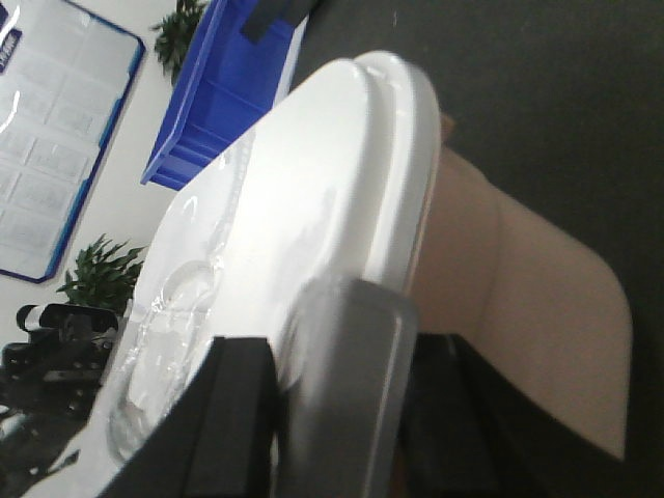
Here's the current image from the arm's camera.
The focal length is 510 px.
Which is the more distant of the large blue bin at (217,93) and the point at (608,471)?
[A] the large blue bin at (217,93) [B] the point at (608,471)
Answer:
[A]
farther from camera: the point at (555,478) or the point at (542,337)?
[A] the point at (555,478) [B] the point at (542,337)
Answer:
[B]
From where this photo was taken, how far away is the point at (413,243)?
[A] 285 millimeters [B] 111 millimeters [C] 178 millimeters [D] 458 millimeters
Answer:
[B]
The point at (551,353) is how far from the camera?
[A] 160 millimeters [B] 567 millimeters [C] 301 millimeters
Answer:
[A]
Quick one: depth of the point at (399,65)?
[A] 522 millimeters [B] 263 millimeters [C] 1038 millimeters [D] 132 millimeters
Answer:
[D]
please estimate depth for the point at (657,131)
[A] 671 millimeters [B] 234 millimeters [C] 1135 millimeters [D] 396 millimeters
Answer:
[B]
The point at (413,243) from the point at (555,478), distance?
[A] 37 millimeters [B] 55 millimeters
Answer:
[B]
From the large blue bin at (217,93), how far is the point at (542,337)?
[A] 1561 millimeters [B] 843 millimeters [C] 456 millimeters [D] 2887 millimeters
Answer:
[B]
